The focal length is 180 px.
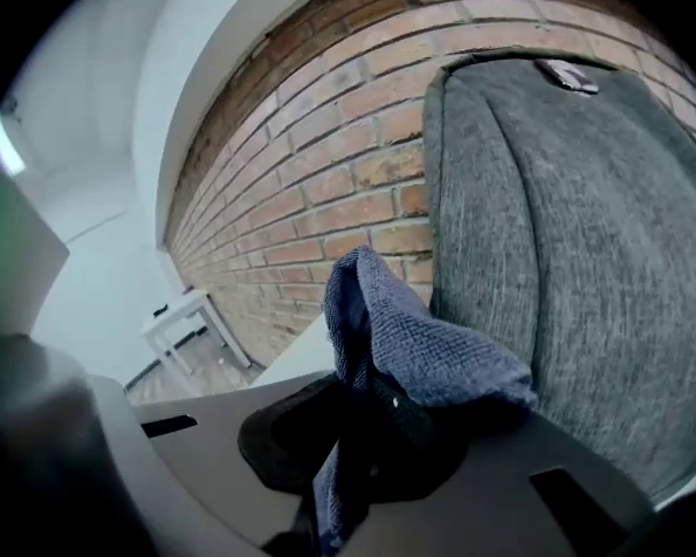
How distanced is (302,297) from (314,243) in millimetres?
191

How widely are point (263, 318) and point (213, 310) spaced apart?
822 millimetres

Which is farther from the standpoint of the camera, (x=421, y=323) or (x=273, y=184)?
(x=273, y=184)

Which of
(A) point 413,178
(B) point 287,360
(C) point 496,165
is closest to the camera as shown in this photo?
(C) point 496,165

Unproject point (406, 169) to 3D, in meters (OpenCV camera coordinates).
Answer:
(0.086, -0.166, 0.236)

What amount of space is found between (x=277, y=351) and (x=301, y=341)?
66.8 centimetres

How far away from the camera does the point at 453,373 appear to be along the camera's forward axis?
5.9cm

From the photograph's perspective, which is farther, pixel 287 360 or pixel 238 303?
pixel 238 303

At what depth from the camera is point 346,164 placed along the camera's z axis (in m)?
0.279

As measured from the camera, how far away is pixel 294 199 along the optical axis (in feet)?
1.219

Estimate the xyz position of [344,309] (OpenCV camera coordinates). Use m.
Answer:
(-0.002, 0.018, 0.100)

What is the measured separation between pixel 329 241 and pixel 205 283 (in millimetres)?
1324

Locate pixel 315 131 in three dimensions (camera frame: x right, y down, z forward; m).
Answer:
(-0.064, -0.274, 0.276)

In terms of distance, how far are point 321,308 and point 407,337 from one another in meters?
0.436

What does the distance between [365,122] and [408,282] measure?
0.286 meters

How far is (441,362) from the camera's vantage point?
0.063 meters

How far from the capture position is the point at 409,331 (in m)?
0.074

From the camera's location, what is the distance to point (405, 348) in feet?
0.236

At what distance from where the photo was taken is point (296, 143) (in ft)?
1.002

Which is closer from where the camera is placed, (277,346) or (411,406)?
(411,406)

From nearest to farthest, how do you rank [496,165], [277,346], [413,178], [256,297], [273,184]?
[496,165]
[413,178]
[273,184]
[256,297]
[277,346]

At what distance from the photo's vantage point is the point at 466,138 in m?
0.077

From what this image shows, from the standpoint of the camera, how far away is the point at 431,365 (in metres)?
0.065
